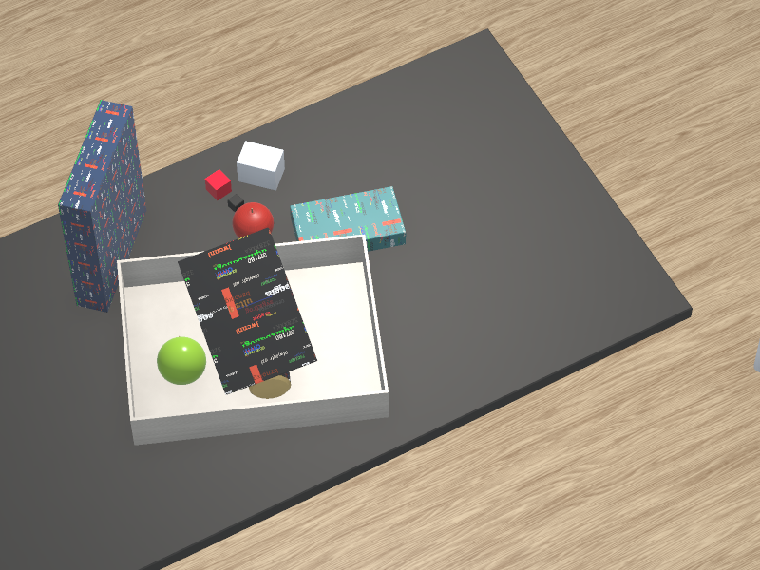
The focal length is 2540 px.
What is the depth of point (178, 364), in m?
3.97
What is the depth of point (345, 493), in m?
4.88
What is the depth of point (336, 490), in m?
4.88
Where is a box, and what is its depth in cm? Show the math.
Location: (260, 165)
Edge pixels: (238, 160), (283, 171)
Span in the image = sqrt((283 - 238)**2 + (171 - 160)**2) = 46 px
True span ~ 7.8 cm
Depth = focal length * true span / span in the image = 2540 * 7.8 / 46 = 430.7 cm
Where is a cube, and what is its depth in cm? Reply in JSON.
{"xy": [218, 184], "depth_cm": 420.8}
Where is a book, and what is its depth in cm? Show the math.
Location: (247, 311)
Edge pixels: (223, 244), (271, 377)
Span in the image = sqrt((271 - 223)**2 + (377 - 244)**2) = 141 px
True span ~ 22.1 cm
Depth = focal length * true span / span in the image = 2540 * 22.1 / 141 = 398.1 cm
